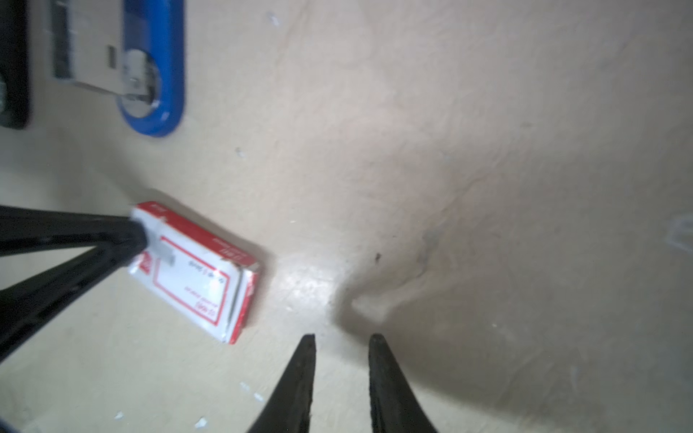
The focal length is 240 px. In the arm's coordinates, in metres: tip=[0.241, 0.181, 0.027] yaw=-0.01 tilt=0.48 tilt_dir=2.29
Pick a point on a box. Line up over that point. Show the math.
Box: at (198, 271)
Spot straight below the gripper: (349, 333)
Gap right in the picture ≈ -0.071 m
Gap up in the picture ≈ 0.022 m
Picture right, in the arm's axes = (cos(yaw), sin(yaw)) = (cos(-0.01), sin(-0.01)) = (1.000, -0.010)
Picture up, in the arm's axes = (-sin(yaw), cos(yaw)) = (0.010, 1.000)
Move = gap right × picture right + gap up × picture up = -0.071 × (1.000, -0.010) + 0.022 × (0.010, 1.000) = (-0.071, 0.023) m
Target = tip + move = (0.241, 0.181) + (-0.071, 0.023) = (0.170, 0.204) m
Length of the move = √((-0.071)² + 0.023²) = 0.075 m
Already lined up (within 0.02 m)? 0.075 ≥ 0.02, so no
